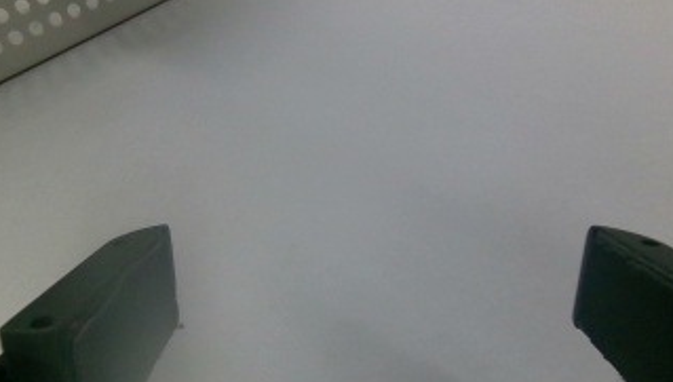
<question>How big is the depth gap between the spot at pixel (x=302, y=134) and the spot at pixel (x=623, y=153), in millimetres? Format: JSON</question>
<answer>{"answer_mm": 39}</answer>
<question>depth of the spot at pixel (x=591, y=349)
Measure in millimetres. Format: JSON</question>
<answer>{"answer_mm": 142}</answer>
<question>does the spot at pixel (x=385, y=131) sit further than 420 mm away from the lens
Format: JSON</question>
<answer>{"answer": false}</answer>
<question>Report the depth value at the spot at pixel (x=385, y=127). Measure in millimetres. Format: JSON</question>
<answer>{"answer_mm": 234}</answer>
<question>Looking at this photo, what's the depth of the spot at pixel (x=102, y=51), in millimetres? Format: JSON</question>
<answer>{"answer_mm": 339}</answer>
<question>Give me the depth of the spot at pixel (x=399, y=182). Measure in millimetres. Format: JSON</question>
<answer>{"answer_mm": 204}</answer>
